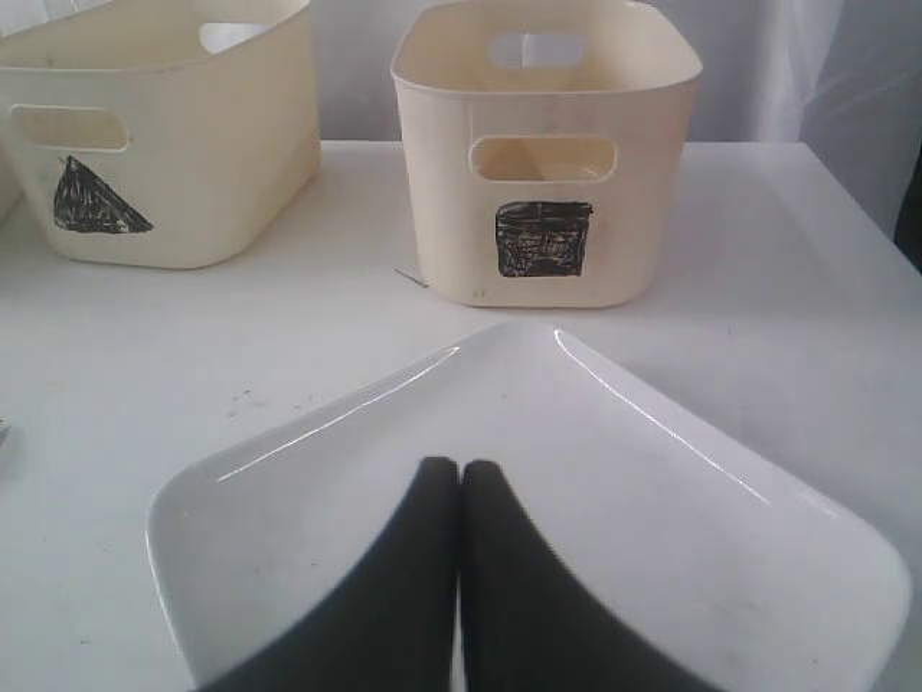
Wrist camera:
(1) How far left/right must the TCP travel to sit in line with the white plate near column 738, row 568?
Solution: Looks like 11.9 centimetres to the right.
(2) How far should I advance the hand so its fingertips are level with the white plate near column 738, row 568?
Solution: Still 14.1 centimetres.
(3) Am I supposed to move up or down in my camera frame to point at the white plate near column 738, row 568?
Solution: Down, toward the white plate near column 738, row 568.
